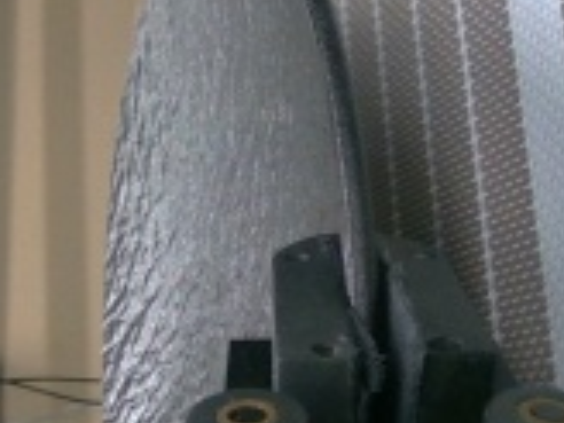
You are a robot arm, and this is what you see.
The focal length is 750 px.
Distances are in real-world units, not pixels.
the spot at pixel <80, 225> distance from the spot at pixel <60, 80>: 268 mm.
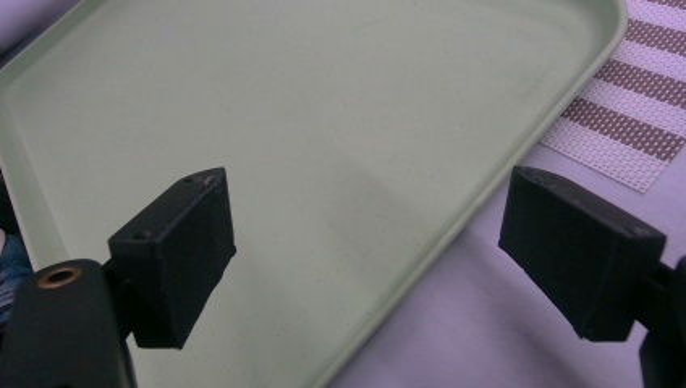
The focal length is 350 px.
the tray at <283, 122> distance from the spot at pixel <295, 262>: 75 mm.
